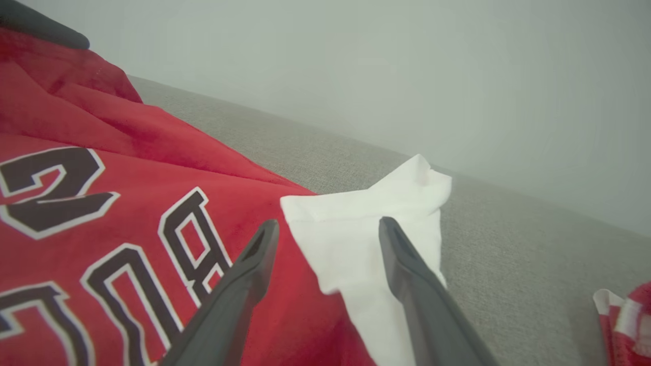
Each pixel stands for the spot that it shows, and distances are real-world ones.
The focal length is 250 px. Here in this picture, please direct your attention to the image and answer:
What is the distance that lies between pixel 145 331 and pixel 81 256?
38 mm

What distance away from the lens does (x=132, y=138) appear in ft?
0.538

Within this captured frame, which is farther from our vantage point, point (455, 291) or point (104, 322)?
point (455, 291)

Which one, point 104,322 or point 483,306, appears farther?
point 483,306

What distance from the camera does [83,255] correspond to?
9.4 centimetres

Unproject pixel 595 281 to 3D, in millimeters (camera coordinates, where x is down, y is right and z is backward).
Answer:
(61, 206, -180)

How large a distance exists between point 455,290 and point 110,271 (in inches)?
7.17

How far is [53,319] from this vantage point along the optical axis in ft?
0.256

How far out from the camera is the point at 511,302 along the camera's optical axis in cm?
15.8

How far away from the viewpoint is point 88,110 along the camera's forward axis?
15.9 centimetres

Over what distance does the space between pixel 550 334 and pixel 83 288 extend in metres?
0.235

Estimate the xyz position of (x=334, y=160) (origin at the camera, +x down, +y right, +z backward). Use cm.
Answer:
(-4.4, 1.0, -26.6)

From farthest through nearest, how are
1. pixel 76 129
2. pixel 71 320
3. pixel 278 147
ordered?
1. pixel 278 147
2. pixel 76 129
3. pixel 71 320

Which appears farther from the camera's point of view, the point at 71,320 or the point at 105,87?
the point at 105,87

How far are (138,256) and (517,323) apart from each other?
0.205m

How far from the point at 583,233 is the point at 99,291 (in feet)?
1.161

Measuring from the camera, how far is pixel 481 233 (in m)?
0.204

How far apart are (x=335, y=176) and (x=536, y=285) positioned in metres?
0.177

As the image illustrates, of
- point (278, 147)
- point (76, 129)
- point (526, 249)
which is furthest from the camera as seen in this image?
point (278, 147)

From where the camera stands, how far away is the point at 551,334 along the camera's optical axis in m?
0.144

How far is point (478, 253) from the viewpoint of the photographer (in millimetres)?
187

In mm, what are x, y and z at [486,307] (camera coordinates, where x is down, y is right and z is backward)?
(66, 100, -153)

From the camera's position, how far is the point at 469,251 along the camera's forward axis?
0.188 meters
